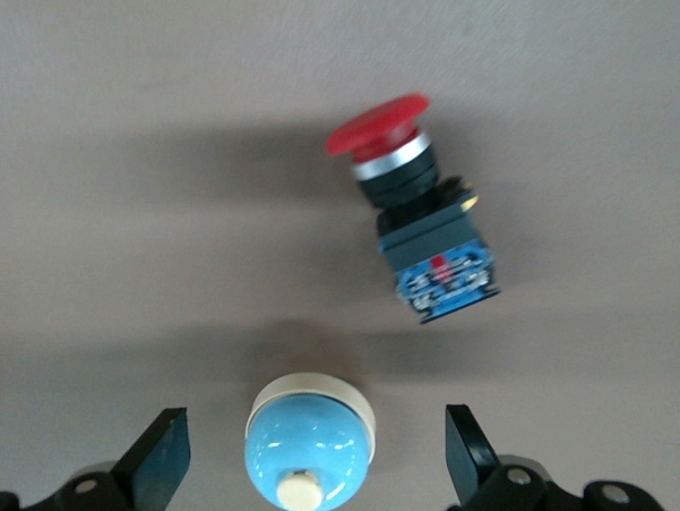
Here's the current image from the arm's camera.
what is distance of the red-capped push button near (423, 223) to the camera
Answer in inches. Approx. 6.0 inches
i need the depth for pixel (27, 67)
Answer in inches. Approx. 6.7 inches
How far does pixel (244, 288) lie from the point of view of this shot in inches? Approx. 7.8 inches
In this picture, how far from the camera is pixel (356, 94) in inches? Approx. 6.5 inches
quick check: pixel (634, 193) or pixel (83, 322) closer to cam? Pixel (634, 193)
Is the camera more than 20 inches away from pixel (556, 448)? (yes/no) No
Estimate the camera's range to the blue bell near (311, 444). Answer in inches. Approx. 7.4 inches
